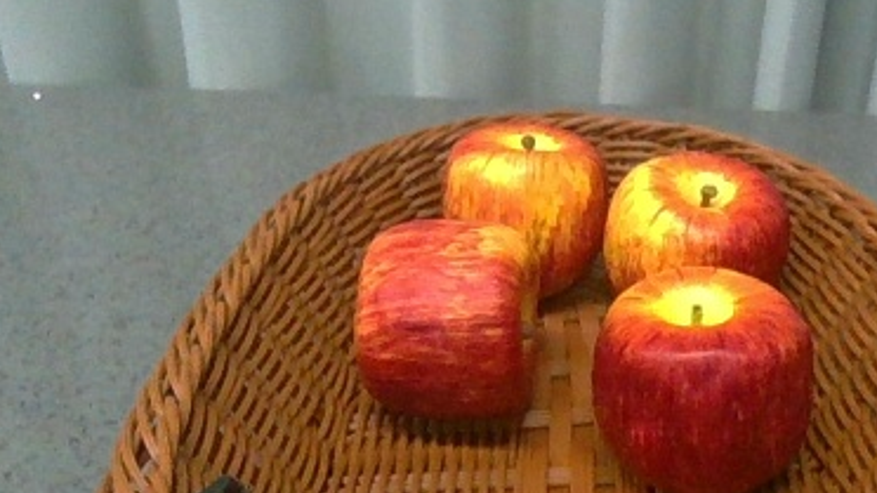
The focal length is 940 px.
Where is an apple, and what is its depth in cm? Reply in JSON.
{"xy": [703, 347], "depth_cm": 26.4}
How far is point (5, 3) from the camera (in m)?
0.658
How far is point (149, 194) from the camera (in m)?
0.521
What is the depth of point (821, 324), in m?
0.352
